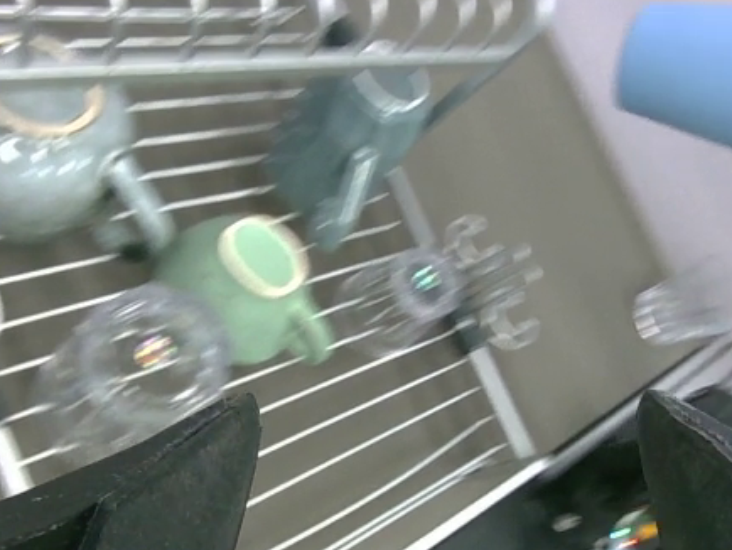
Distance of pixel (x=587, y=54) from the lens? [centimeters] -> Approximately 83.4 centimeters.
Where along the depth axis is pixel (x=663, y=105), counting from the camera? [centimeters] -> The camera is 35.9 centimeters from pixel (x=663, y=105).
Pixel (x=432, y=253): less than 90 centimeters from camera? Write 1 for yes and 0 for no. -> 1
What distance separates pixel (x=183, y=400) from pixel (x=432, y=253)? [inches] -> Roughly 7.6 inches in a straight line.
